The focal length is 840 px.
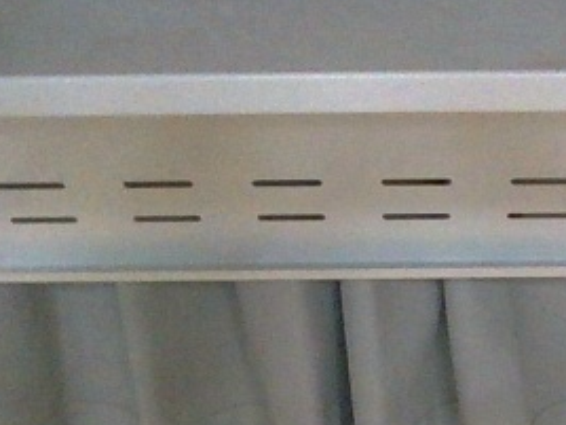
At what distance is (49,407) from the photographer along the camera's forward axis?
0.788m

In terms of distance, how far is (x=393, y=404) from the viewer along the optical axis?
2.273 ft

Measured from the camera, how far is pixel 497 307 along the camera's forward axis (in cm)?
68.2

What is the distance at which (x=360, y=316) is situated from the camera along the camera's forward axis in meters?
0.653

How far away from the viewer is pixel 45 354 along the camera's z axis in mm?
772

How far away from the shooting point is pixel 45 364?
77.5 cm

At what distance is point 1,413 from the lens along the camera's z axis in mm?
746

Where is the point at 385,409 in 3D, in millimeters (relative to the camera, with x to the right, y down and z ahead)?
(85, 163, 685)

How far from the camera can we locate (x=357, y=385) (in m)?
0.684

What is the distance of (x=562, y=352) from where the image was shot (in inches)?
27.96
